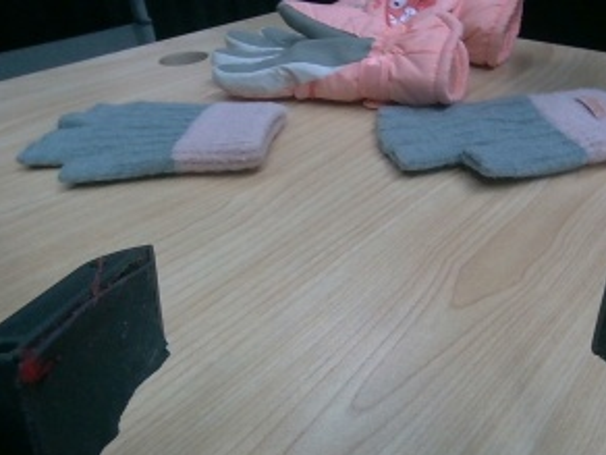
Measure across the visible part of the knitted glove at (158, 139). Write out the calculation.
Real size ≈ 15.8 cm
Opposite edges: (27, 147), (275, 133)
Size in pixels = sqrt((275 - 27)^2 + (147 - 133)^2) = 248 px
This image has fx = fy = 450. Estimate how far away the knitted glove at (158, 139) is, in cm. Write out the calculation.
Distance from the camera = focal length * real size / size in pixels = 450 * 15.8 / 248 = 28.7 cm
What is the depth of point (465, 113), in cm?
29.2
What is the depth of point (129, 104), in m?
0.331
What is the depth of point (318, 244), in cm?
20.8
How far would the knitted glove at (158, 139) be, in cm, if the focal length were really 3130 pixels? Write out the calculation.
Distance from the camera = focal length * real size / size in pixels = 3130 * 15.8 / 248 = 199.4 cm
